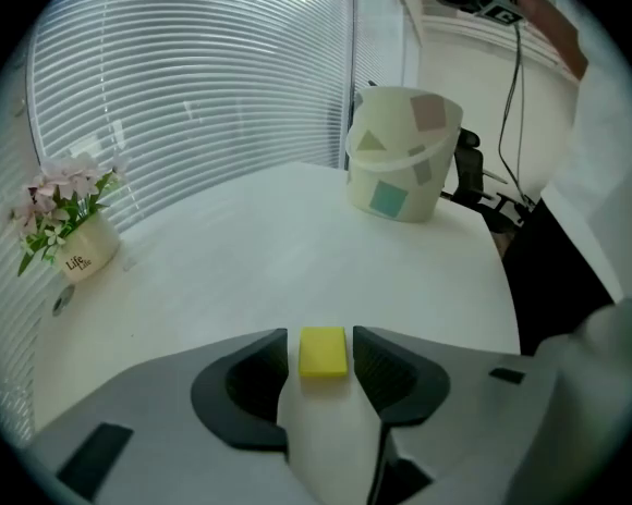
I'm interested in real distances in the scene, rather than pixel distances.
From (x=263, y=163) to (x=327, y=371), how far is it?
0.564 m

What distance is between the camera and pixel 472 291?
0.134 metres

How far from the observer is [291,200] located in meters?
0.287

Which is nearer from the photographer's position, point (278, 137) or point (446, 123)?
point (446, 123)

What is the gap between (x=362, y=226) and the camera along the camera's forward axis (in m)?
0.224

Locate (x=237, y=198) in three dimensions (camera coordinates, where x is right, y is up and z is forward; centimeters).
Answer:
(-15.8, 10.8, 30.3)

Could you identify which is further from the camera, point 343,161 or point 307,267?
point 343,161

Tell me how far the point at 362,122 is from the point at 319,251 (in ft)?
0.641

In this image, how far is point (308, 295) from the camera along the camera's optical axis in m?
0.140

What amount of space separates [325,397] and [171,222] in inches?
13.61

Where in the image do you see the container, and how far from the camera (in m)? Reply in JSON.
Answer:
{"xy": [401, 154], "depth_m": 0.180}

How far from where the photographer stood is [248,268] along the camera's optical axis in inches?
6.44

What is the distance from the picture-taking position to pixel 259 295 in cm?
13.9

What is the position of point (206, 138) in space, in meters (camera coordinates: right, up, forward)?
(-0.271, 0.279, 0.315)

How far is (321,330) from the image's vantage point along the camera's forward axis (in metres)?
0.103

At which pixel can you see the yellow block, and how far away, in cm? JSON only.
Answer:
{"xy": [324, 350], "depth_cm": 9.5}

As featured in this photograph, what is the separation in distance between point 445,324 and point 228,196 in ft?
1.317

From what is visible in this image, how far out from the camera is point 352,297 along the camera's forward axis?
0.137m

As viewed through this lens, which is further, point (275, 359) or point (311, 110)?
point (311, 110)
